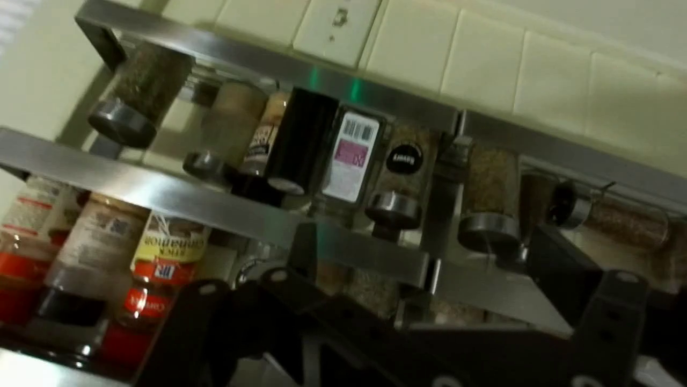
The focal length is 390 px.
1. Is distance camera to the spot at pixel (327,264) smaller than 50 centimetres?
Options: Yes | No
Yes
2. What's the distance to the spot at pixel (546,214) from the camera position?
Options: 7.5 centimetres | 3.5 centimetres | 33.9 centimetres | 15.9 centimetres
33.9 centimetres
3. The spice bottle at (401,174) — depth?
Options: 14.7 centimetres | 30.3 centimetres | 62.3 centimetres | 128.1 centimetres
30.3 centimetres
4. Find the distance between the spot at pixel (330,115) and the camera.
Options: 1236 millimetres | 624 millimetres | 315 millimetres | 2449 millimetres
315 millimetres
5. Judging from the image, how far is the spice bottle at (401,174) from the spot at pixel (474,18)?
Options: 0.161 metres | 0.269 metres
0.269 metres
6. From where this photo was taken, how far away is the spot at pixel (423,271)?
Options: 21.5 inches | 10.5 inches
10.5 inches
